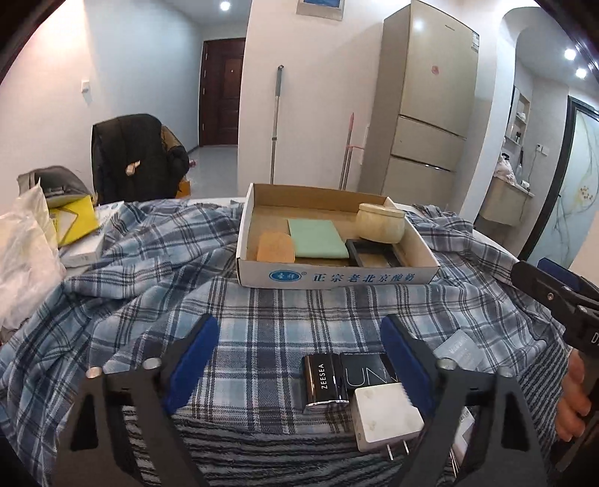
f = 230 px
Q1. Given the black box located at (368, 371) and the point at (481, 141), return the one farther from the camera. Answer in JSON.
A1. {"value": "point at (481, 141)"}

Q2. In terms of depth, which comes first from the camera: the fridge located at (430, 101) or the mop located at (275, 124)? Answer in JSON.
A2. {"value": "fridge"}

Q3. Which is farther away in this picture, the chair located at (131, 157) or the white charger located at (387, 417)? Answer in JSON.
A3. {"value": "chair"}

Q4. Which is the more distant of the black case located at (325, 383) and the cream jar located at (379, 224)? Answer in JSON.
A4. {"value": "cream jar"}

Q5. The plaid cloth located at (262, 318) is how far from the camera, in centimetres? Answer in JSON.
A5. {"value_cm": 21.6}

